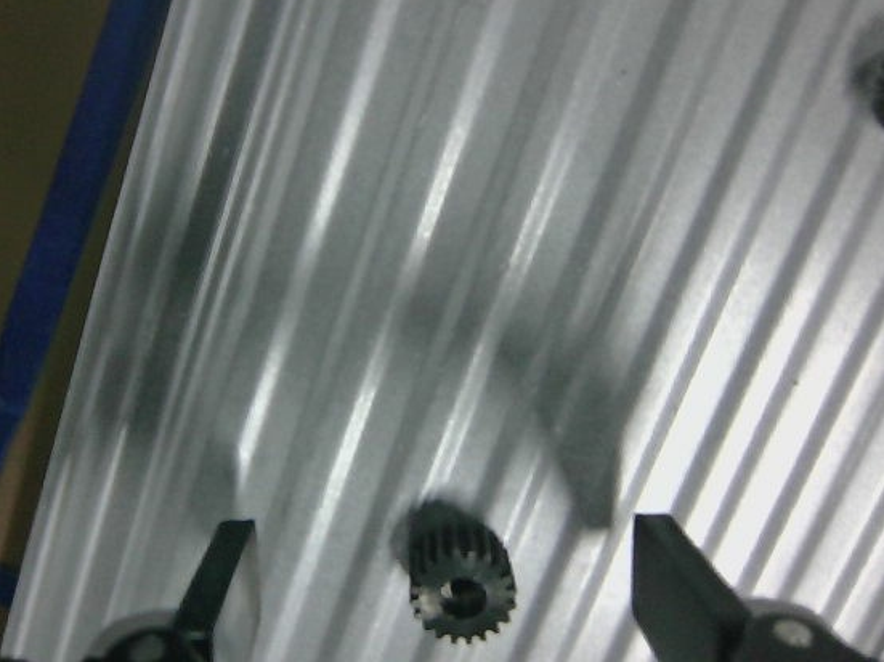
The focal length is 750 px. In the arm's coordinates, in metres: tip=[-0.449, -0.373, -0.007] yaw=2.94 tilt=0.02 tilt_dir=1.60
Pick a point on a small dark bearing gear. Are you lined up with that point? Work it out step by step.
Small dark bearing gear: pixel (462, 574)
Going straight down, the gripper lands at: (441, 545)
Gap right in the image ≈ 0.003 m
Gap up in the image ≈ 0.000 m
Image right, in the arm's axes = (cos(yaw), sin(yaw)) = (cos(2.94), sin(2.94)) = (-0.980, 0.200)
Image up, in the arm's axes = (-sin(yaw), cos(yaw)) = (-0.200, -0.980)
Move = gap right × image right + gap up × image up = 0.003 × (-0.980, 0.200) + 0.000 × (-0.200, -0.980) = (-0.003, 0.001) m
Target = tip + move = (-0.449, -0.373) + (-0.003, 0.001) = (-0.452, -0.372) m
Distance to move = √((-0.003)² + 0.001²) = 0.003 m
Lined up (within 0.02 m)? 0.003 < 0.02, so yes
